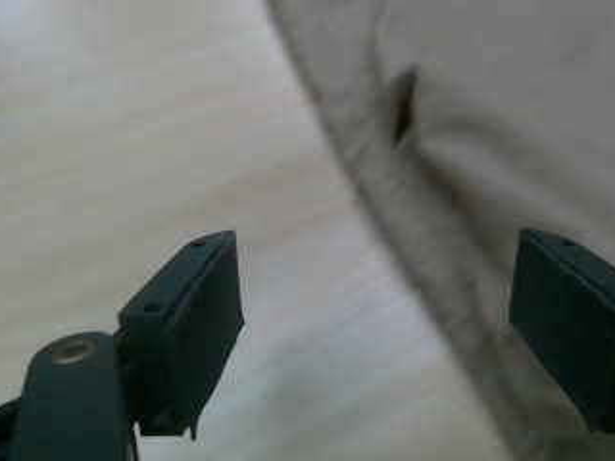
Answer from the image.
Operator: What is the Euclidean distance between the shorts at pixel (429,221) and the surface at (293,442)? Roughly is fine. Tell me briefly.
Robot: Roughly 0.09 m in a straight line.
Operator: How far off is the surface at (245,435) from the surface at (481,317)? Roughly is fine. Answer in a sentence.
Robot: I'd say 0.08 m.
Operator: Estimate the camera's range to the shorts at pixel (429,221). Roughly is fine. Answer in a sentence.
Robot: The depth is 0.15 m.
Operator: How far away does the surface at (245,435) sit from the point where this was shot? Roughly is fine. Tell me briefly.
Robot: Roughly 0.13 m from the viewpoint.
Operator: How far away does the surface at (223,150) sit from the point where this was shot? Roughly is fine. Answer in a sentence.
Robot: It's 0.18 m away.
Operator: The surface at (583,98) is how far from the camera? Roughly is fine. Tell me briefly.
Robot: Close to 0.18 m.
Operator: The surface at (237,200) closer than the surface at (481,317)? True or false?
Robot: false
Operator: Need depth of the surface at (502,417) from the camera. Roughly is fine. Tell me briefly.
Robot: Around 0.12 m.
